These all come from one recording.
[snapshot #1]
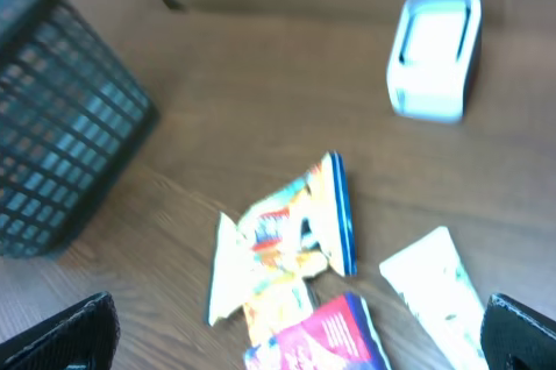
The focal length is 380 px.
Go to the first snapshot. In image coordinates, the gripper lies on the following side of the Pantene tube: left.
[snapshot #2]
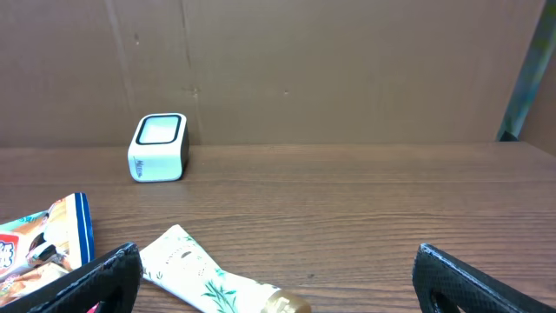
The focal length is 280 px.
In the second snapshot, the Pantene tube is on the left.
